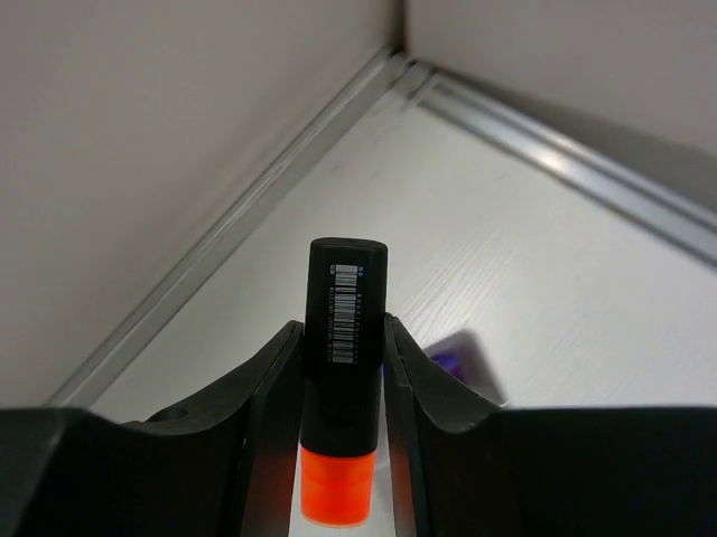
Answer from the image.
Input: How much farther off is the surface at (676, 126) than the surface at (191, 492) in mm?
Output: 329
Input: Tell which is farther away: the surface at (28, 24) or the surface at (326, 432).
Output: surface at (28, 24)
Input: Compare the surface at (399, 446) with the surface at (346, 422): which one is closer to the camera?
Output: surface at (399, 446)
